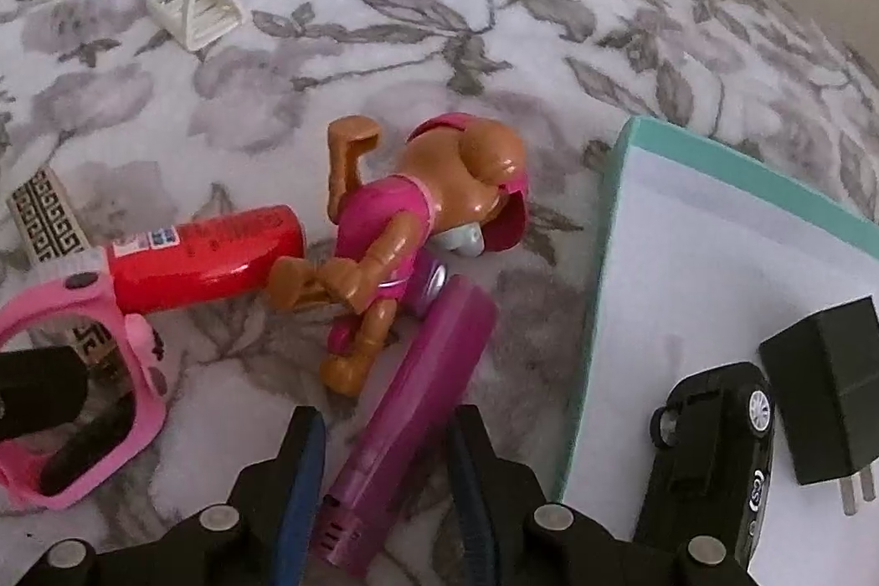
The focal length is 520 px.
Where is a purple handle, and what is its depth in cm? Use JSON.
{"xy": [412, 434], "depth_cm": 11.7}
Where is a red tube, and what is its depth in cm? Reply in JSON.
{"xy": [205, 248], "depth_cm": 12.1}
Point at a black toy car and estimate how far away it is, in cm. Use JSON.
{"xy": [717, 449], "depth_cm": 9.8}
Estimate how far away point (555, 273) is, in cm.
14.9
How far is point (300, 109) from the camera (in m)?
0.18
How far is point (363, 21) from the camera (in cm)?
20.1
